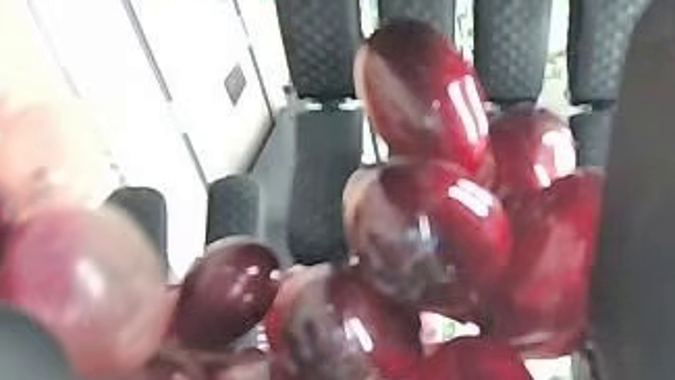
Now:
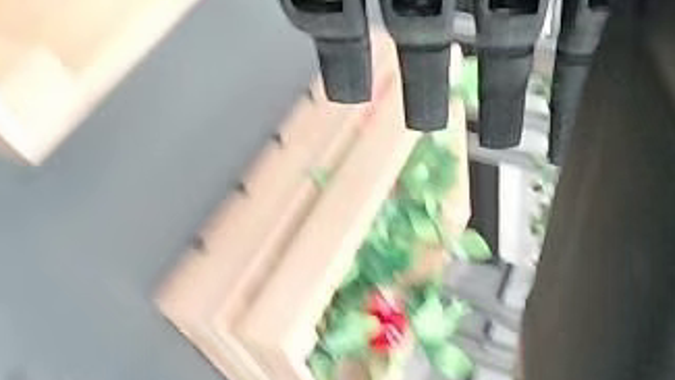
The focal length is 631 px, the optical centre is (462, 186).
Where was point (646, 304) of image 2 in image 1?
on the gripper
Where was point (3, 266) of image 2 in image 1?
out of view
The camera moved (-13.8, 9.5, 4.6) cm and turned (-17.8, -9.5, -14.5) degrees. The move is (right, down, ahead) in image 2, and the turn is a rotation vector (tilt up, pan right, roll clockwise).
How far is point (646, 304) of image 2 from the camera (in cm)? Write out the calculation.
Match in image 1: it moves with the camera, so can't triangulate
Depth ≈ 6.8 cm
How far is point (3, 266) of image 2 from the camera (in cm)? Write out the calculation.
Match in image 1: out of view, so can't triangulate
Depth ≈ 42.4 cm
